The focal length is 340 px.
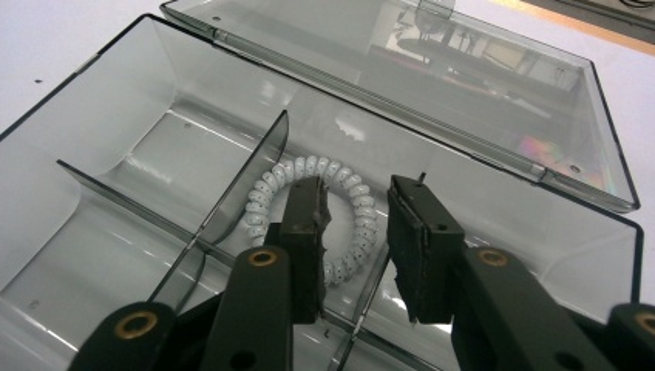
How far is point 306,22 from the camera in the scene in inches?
7.51

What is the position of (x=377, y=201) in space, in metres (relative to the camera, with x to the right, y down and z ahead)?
(0.019, 0.006, 0.129)

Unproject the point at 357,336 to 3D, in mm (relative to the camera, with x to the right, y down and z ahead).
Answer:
(10, 48, 106)

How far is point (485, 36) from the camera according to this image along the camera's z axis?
197mm

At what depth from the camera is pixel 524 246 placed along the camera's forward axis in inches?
5.28

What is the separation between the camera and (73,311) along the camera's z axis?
0.119 meters

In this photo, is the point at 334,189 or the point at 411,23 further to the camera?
the point at 411,23

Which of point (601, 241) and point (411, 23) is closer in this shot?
point (601, 241)

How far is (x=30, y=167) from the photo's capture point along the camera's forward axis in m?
0.110

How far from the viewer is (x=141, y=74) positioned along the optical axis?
0.135 metres

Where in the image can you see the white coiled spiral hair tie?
[363, 221]

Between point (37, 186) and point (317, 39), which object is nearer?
point (37, 186)

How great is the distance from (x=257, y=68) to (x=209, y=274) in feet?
0.254

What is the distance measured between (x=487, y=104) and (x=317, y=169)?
0.341 feet

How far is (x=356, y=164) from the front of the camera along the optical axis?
14.4 cm

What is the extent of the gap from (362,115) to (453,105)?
7.8 cm

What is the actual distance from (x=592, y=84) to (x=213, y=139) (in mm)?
194

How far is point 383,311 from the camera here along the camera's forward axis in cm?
12.0
